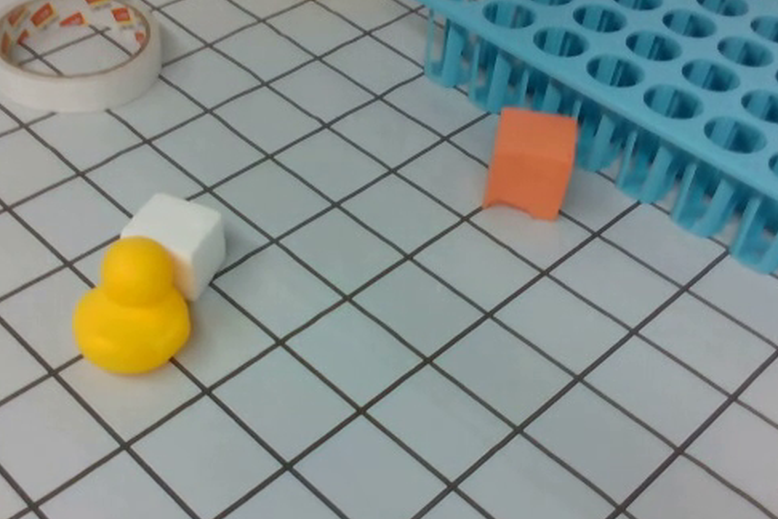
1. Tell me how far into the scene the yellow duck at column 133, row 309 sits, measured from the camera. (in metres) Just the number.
0.385
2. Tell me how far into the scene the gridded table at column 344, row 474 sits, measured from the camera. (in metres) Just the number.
0.361
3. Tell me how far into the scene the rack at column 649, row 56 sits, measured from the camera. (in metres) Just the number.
0.508
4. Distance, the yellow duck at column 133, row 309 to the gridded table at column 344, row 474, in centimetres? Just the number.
10.7
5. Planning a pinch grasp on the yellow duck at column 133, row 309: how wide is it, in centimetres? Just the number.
4.2
